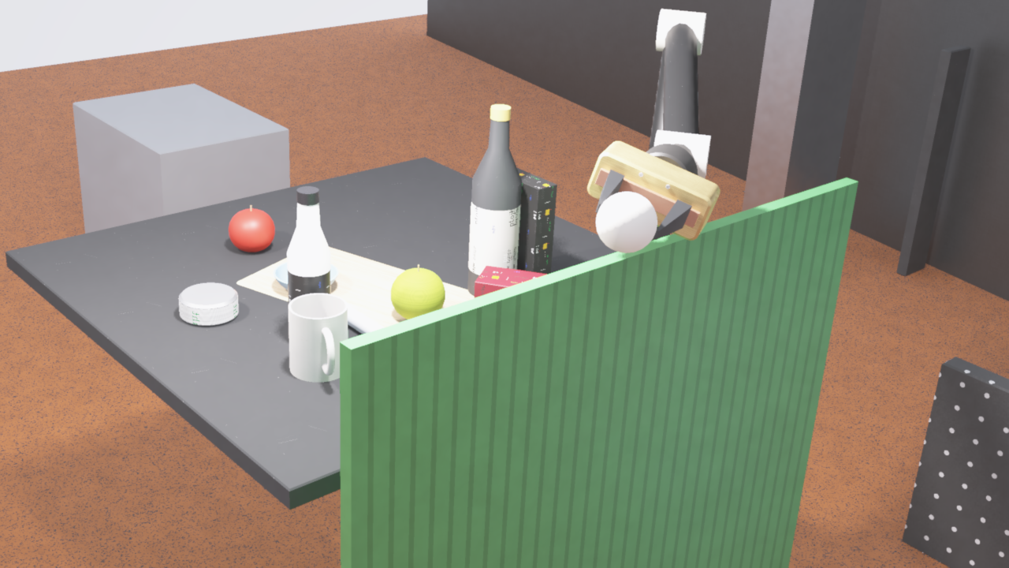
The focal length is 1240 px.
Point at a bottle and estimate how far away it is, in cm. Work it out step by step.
Position in the image: (495, 203)
Endpoints: (492, 266), (500, 104)
Size in the image = sqrt((500 - 492)**2 + (266 - 104)**2) = 162 px
True size ~ 25.0 cm
Distance = focal length * true size / size in the image = 1240 * 25.0 / 162 = 191.4 cm
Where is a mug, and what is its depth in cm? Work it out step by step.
Position in the image: (317, 336)
Endpoints: (318, 293), (318, 382)
Size in the image = 382 - 293 = 89 px
True size ~ 12.4 cm
Distance = focal length * true size / size in the image = 1240 * 12.4 / 89 = 172.8 cm
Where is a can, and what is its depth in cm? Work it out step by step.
Position in the image: (208, 304)
Endpoints: (179, 304), (237, 304)
Size in the image = 237 - 179 = 58 px
True size ~ 8.3 cm
Distance = focal length * true size / size in the image = 1240 * 8.3 / 58 = 177.4 cm
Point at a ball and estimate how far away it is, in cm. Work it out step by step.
Position in the image: (627, 222)
Endpoints: (596, 222), (657, 222)
Size in the image = 657 - 596 = 61 px
True size ~ 6.5 cm
Distance = focal length * true size / size in the image = 1240 * 6.5 / 61 = 132.1 cm
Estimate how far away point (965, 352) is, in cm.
377.7
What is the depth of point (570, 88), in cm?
599.6
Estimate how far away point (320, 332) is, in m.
1.651
